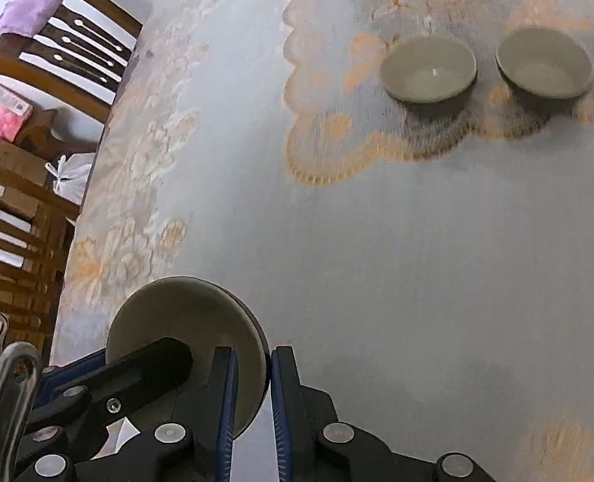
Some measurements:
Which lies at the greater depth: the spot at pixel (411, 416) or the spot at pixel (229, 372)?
the spot at pixel (411, 416)
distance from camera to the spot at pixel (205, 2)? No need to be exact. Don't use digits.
eighteen inches
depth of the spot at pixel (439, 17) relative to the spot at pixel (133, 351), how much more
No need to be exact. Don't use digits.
five inches
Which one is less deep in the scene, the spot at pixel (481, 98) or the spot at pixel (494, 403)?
the spot at pixel (494, 403)
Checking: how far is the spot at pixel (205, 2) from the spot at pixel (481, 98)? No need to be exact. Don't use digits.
sixteen inches
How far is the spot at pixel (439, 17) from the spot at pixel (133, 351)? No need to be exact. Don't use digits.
twelve inches
